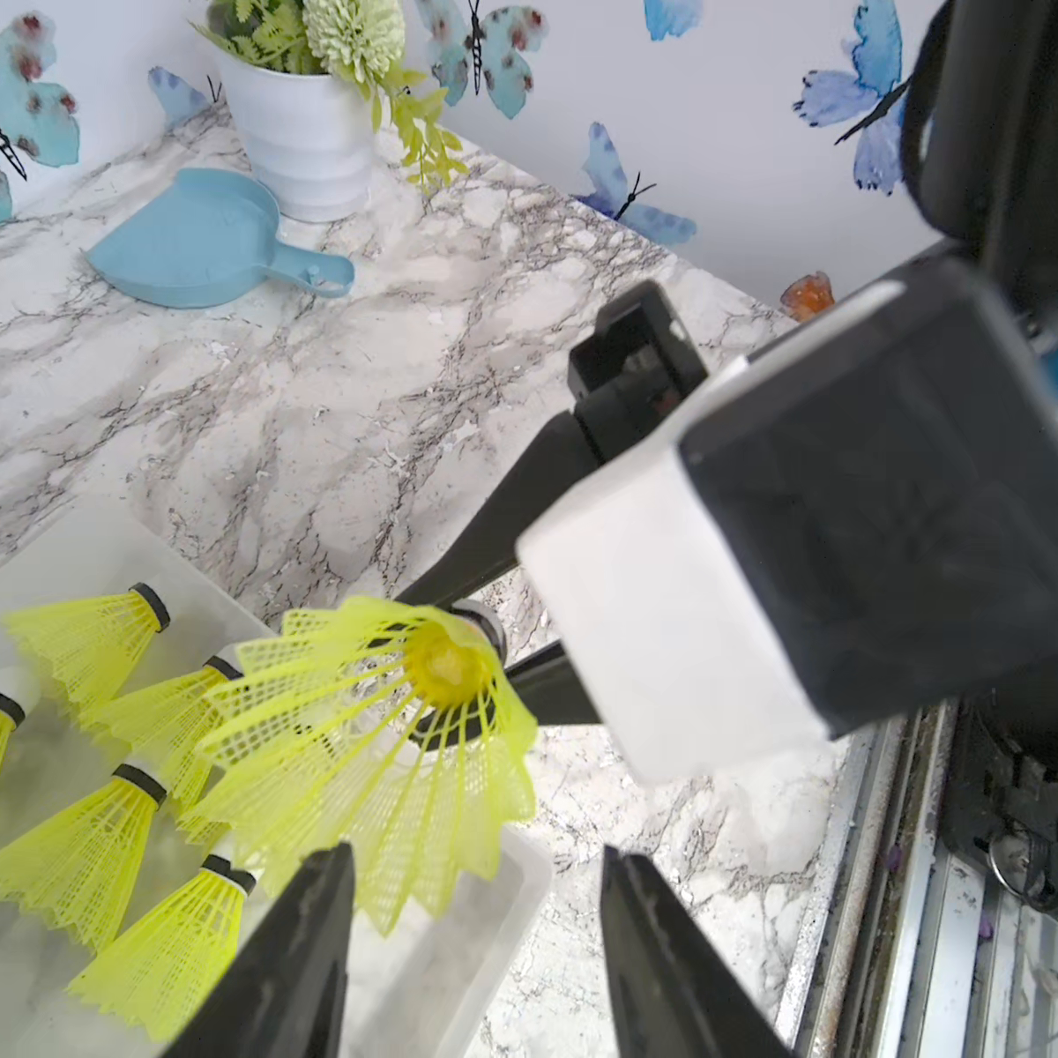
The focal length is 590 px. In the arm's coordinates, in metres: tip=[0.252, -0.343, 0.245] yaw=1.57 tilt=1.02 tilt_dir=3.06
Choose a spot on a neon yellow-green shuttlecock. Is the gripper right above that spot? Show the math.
Neon yellow-green shuttlecock: pixel (154, 975)
Going straight down, the gripper lands at: (412, 908)
Gap right in the picture ~ -0.101 m
Gap up in the picture ~ -0.021 m
Picture right, in the arm's axes = (cos(yaw), sin(yaw)) = (cos(1.57), sin(1.57)) = (0.001, 1.000)
Picture up, in the arm's axes = (-sin(yaw), cos(yaw)) = (-1.000, 0.001)
Move = gap right * picture right + gap up * picture up = -0.101 * (0.001, 1.000) + (-0.021) * (-1.000, 0.001) = (0.021, -0.101) m
Goal = tip + move = (0.252, -0.343) + (0.021, -0.101) = (0.273, -0.444) m
Length of the move = sqrt(0.021**2 + (-0.101)**2) = 0.103 m
Lined up (within 0.02 m)? 0.103 >= 0.02, so no
